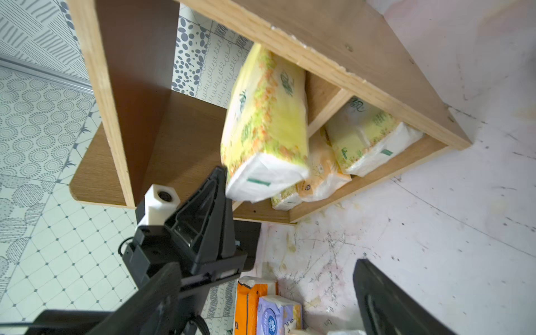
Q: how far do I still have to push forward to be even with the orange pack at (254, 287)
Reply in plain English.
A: The forward distance from the fingertips along the gripper's axis to the orange pack at (254, 287) is 19.9 cm.
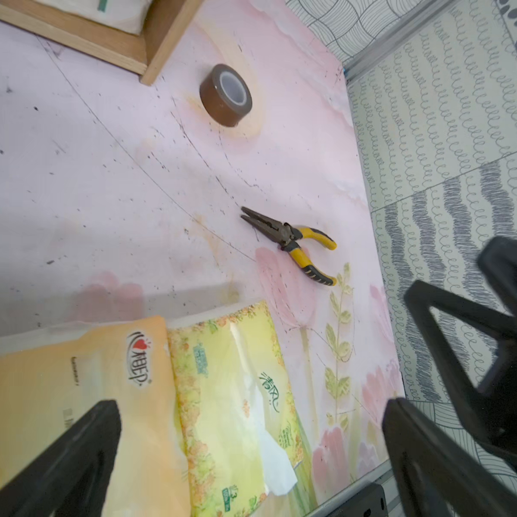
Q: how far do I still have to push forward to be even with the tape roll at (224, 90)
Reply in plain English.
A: The forward distance from the fingertips along the gripper's axis to the tape roll at (224, 90) is 29.1 cm.
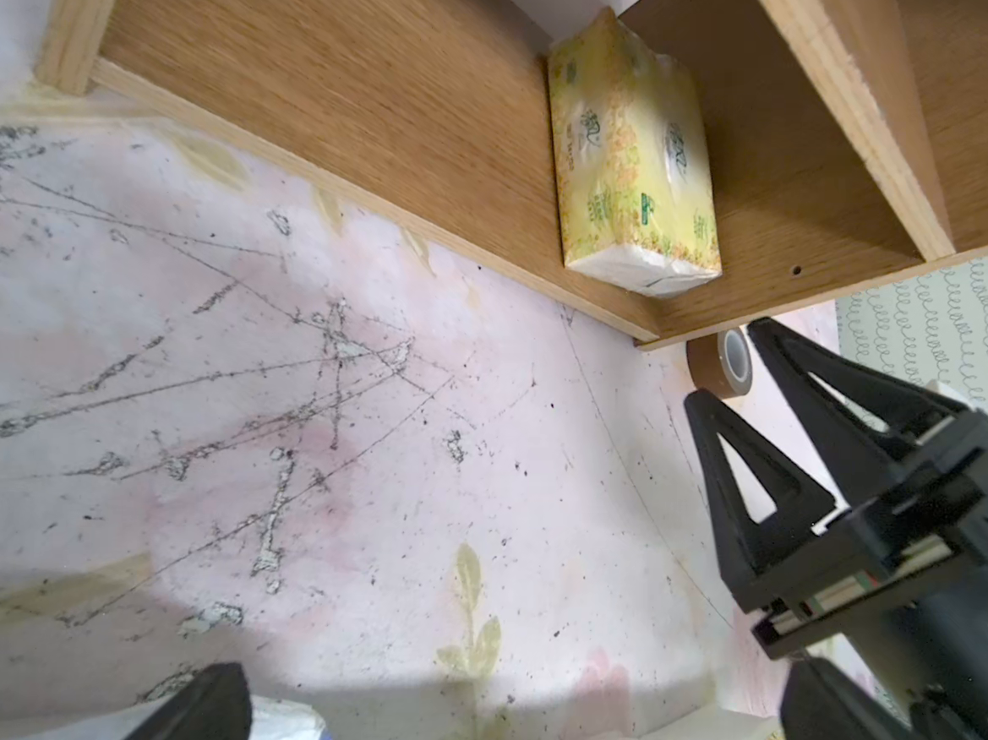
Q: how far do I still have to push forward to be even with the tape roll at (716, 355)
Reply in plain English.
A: The forward distance from the fingertips along the gripper's axis to the tape roll at (716, 355) is 31.0 cm.
